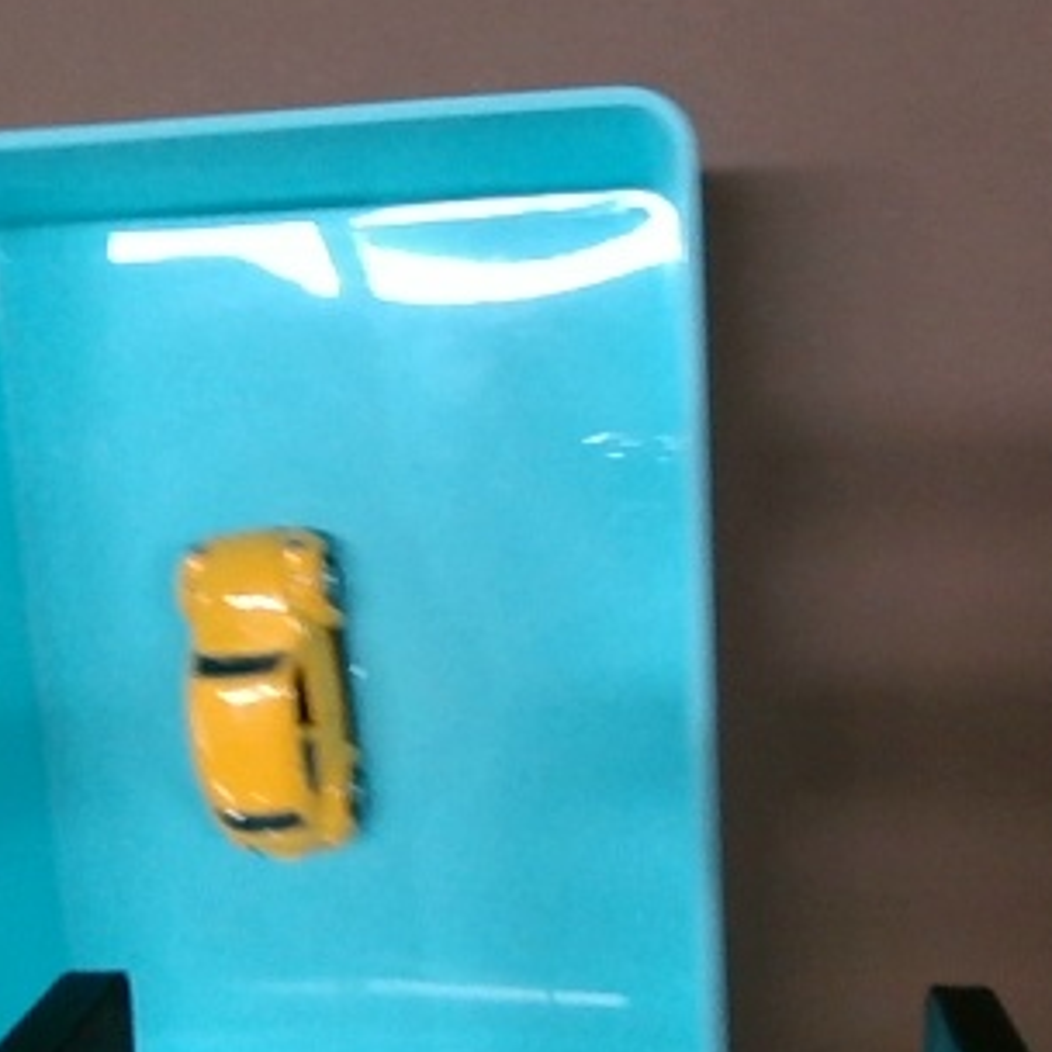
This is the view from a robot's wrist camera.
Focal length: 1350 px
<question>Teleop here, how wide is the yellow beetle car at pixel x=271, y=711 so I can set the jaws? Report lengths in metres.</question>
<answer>Roughly 0.047m.</answer>
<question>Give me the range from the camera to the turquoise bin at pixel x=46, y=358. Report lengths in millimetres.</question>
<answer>Approximately 429mm.</answer>
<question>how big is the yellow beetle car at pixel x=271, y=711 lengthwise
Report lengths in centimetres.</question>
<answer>My estimate is 10.5cm.</answer>
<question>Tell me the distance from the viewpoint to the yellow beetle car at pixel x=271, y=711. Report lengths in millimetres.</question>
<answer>It's about 410mm away.</answer>
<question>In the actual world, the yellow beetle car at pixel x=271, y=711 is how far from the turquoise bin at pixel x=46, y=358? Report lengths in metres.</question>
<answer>Looks like 0.136m.</answer>
